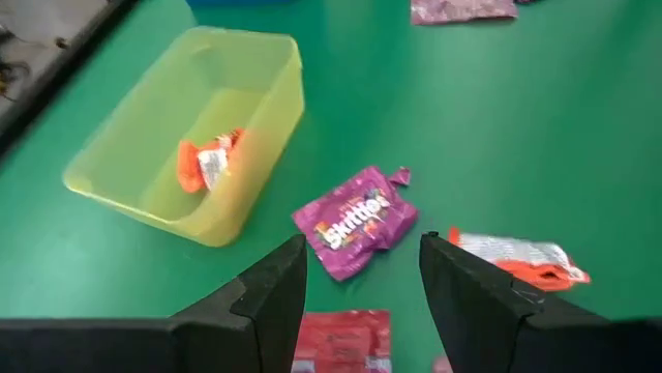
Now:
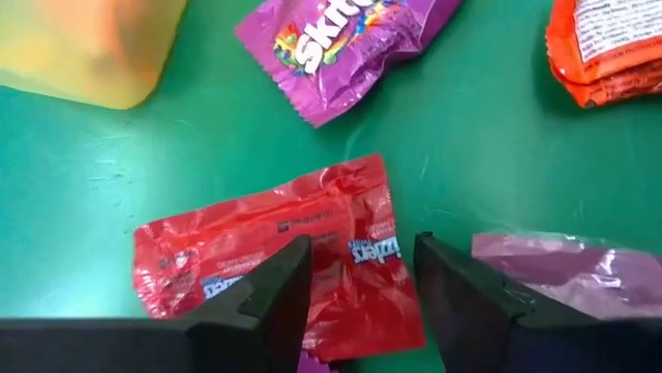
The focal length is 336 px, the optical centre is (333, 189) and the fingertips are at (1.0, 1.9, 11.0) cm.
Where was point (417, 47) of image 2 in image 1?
[388, 246]
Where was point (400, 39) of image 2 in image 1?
[380, 241]
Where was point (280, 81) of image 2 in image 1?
[316, 249]
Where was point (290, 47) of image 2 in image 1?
[322, 231]
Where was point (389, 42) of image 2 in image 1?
[375, 241]
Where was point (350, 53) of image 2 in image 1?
[355, 243]
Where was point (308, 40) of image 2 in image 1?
[334, 232]
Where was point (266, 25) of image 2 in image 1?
[310, 217]
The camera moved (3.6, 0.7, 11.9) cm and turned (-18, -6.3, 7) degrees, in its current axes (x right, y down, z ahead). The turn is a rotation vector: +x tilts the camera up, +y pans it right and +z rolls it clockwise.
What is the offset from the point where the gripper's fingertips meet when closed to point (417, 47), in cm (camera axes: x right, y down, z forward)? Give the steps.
Same point in image 1: (388, 246)
Lens distortion: small
With the camera's turn undone = (388, 246) rotated by (18, 6.3, -7) degrees = (427, 130)
Shift in y = 130 - 47 = 83 px
Pixels from centre = 130 - 189 = -59 px
Depth = (focal length * move down - pixels from centre * move ahead) / shift = (336 * 0.7 - (-59) * 11.9) / 83 = (235.2 - (-702.1)) / 83 = 937.3 / 83 = 11.3 cm
Right of the camera = (x - centre x) * depth / focal length = (417 - 333) * 11.3 / 336 = 2.8 cm
Down from the camera = (y - centre y) * depth / focal length = (47 - 189) * 11.3 / 336 = -4.8 cm
From the fingertips = (right, down, depth) - fingertips = (2.8, -4.8, 11.3) - (1.0, 1.9, 11.0) = (1.8, -6.7, 0.3) cm
Would closing now pinch that exact spot? no
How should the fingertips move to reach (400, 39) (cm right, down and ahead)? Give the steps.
Same point in image 1: (380, 241)
Lens distortion: small
With the camera's turn undone = (380, 241) rotated by (18, 6.3, -7) degrees = (418, 126)
Shift in y = 126 - 39 = 87 px
Pixels from centre = 126 - 189 = -63 px
Depth = (focal length * move down - pixels from centre * move ahead) / shift = (336 * 0.7 - (-63) * 11.9) / 87 = (235.2 - (-749.7)) / 87 = 984.9 / 87 = 11.3 cm
Right of the camera = (x - centre x) * depth / focal length = (400 - 333) * 11.3 / 336 = 2.3 cm
Down from the camera = (y - centre y) * depth / focal length = (39 - 189) * 11.3 / 336 = -5.0 cm
From the fingertips = (right, down, depth) - fingertips = (2.3, -5.0, 11.3) - (1.0, 1.9, 11.0) = (1.3, -6.9, 0.3) cm
Would closing now pinch that exact spot? no
